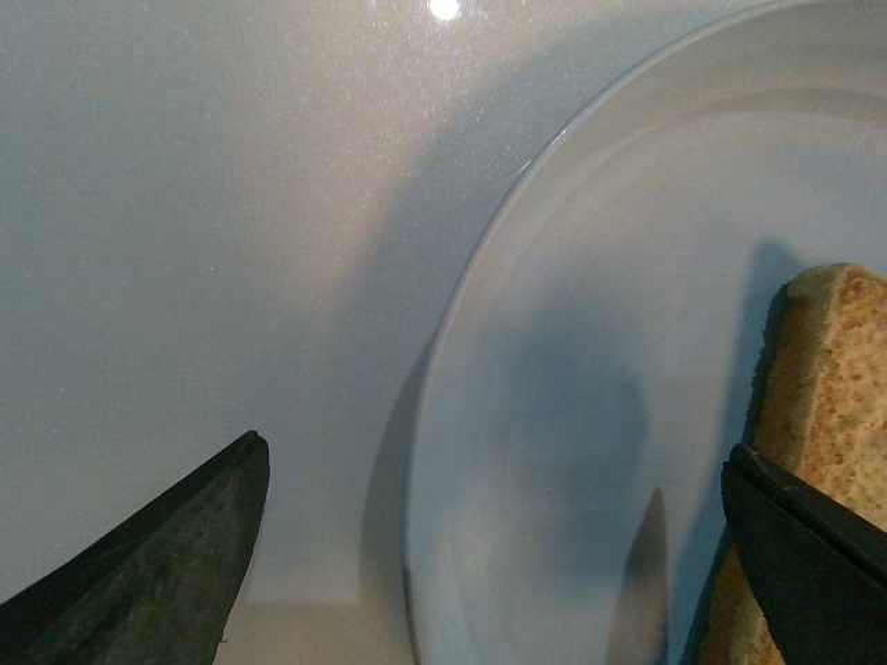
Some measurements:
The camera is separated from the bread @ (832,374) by eleven centimetres.
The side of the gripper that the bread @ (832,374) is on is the right.
